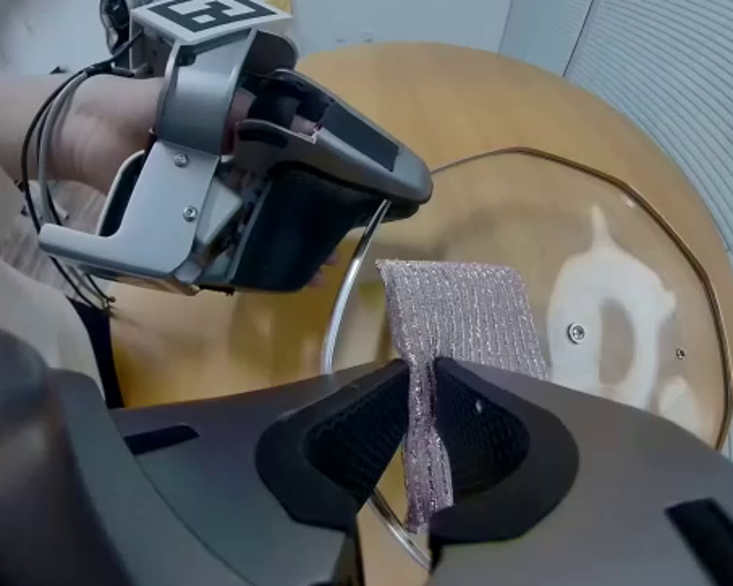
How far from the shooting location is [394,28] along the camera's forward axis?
3.918ft

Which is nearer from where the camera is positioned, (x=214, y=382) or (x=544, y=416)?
(x=544, y=416)

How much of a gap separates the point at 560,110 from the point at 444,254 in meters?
0.41

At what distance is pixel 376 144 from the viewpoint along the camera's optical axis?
4.53 inches

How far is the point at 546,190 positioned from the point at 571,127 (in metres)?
0.21

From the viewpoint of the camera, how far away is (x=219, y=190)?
0.10 m

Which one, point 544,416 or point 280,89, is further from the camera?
point 280,89

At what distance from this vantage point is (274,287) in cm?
13.9

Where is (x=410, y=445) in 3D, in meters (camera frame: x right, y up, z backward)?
(0.018, -0.076, -0.115)

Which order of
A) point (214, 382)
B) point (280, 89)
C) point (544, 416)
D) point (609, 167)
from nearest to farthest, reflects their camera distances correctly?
1. point (544, 416)
2. point (280, 89)
3. point (214, 382)
4. point (609, 167)

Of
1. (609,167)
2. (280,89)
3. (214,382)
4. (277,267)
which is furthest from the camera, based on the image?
(609,167)

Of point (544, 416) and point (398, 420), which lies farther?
point (398, 420)

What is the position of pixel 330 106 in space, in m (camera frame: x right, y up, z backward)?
(-0.022, 0.090, -0.101)

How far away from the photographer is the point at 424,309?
0.390 ft

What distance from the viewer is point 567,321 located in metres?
0.17

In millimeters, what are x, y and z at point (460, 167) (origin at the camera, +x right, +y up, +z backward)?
(102, 140, -235)

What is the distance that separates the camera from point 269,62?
0.297ft

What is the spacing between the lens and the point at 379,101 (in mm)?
300

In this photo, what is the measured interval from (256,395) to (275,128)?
0.11 m

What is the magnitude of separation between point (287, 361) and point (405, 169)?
0.506ft

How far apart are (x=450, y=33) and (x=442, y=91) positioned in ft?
5.85

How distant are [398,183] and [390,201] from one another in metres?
0.01

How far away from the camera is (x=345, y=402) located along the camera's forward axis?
8.1 centimetres
